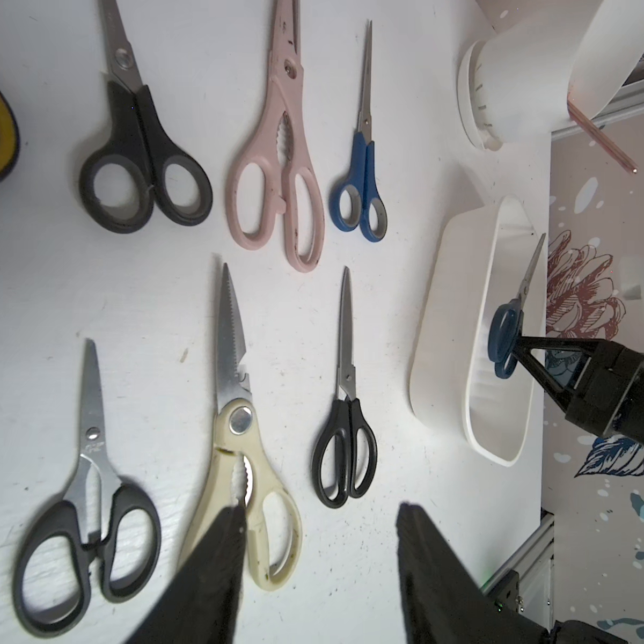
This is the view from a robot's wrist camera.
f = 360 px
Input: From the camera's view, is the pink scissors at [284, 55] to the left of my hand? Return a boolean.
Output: True
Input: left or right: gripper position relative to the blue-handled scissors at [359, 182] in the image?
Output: Left.
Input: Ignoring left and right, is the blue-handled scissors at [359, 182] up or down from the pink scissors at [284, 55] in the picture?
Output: Down.
